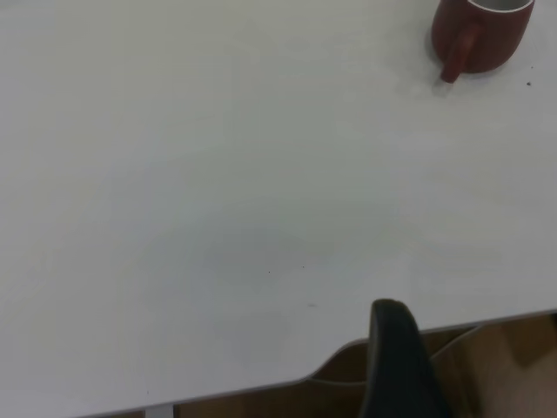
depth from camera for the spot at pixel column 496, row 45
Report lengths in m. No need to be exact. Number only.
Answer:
0.52
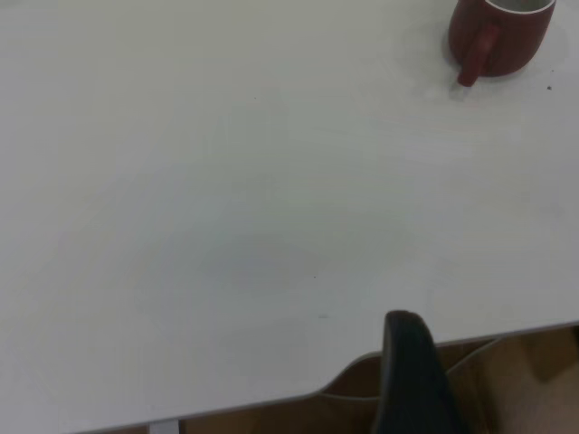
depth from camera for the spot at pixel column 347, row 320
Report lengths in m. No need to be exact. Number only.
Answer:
0.47
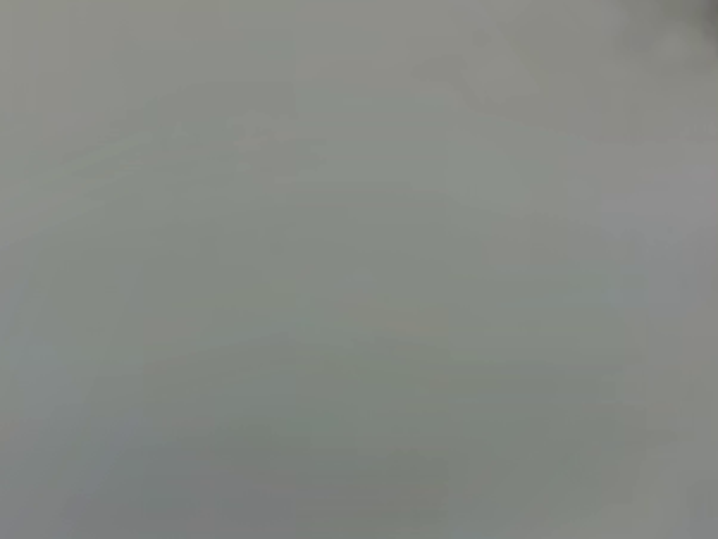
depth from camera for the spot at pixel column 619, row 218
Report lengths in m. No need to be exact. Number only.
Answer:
0.54
